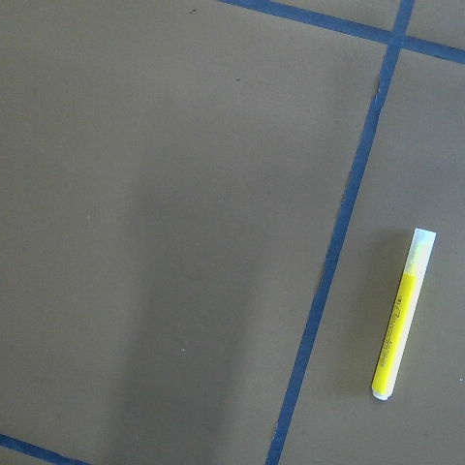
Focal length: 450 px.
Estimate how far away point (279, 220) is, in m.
0.351
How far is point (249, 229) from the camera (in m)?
0.353
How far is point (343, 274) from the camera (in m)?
0.349
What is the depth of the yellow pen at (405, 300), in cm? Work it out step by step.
True size ≈ 13.1 cm
Edges: (379, 398), (425, 230)
Size in the image = √((425 - 379)² + (398 - 230)²) = 174 px
Depth = focal length · true size / size in the image = 450 · 13.1 / 174 = 33.9 cm
